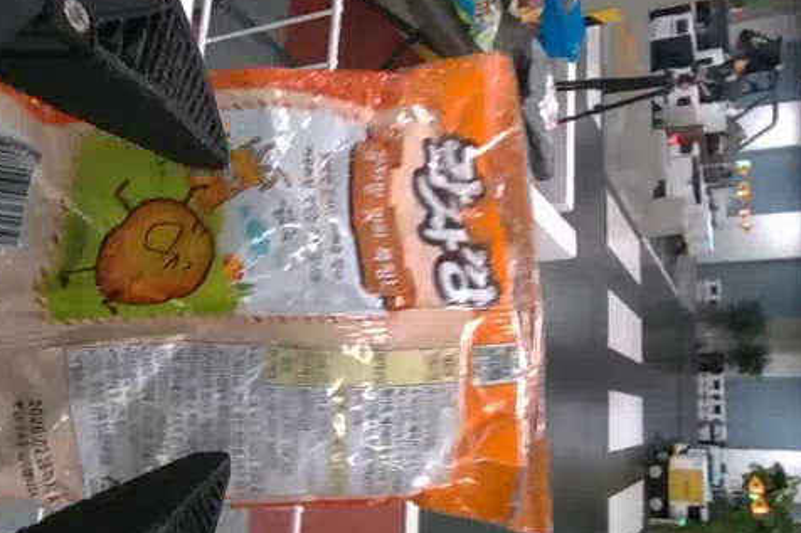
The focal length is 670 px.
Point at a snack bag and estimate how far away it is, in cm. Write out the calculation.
Location: (313, 310)
Edges: (242, 71), (242, 501)
Apparent span = 501 - 71 = 430 px
True span ≈ 12.9 cm
Depth = focal length × true span / apparent span = 670 × 12.9 / 430 = 20.1 cm
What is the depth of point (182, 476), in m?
0.146
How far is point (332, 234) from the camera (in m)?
0.194
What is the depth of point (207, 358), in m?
0.189
